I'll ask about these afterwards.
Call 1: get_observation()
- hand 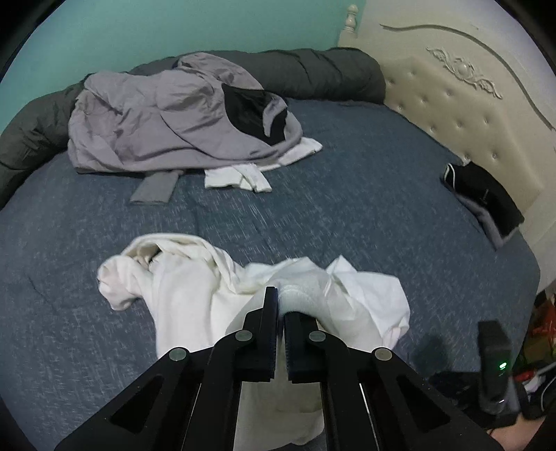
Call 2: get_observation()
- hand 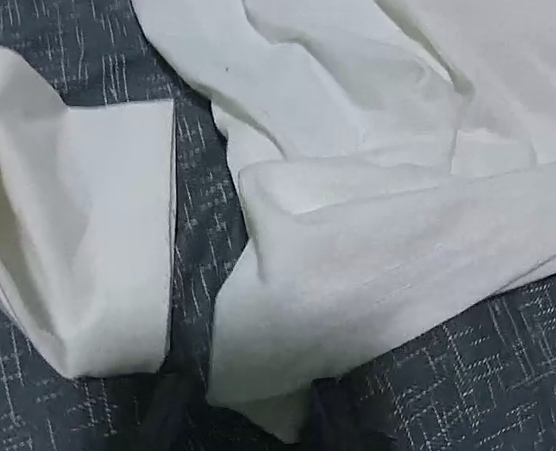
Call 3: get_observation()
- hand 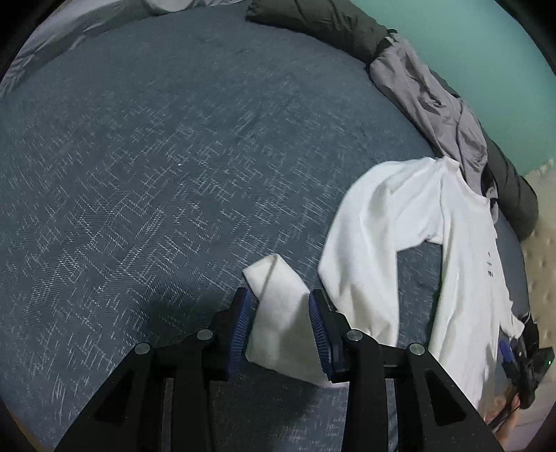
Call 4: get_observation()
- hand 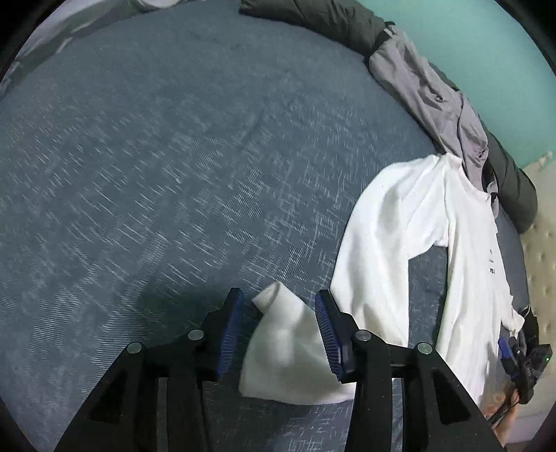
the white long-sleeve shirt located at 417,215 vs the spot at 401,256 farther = white long-sleeve shirt located at 417,215
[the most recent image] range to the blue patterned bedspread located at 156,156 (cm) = 15.0
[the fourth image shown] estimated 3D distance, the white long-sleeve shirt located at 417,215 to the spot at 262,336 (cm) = 23.7
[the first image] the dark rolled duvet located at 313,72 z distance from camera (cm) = 63.7
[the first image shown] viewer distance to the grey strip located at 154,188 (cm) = 33.3
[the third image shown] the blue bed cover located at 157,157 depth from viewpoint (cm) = 16.2
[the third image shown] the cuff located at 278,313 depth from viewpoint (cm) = 14.3
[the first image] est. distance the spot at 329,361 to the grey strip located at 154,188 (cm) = 38.4
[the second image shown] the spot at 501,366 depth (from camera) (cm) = 16.9
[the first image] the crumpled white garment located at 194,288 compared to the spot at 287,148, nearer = crumpled white garment located at 194,288
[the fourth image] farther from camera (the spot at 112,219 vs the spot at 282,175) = spot at 282,175
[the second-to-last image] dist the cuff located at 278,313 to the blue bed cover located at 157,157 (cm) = 16.8
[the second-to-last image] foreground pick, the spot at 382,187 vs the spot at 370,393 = spot at 370,393
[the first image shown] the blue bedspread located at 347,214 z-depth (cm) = 36.8
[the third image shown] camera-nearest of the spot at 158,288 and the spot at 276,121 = spot at 158,288
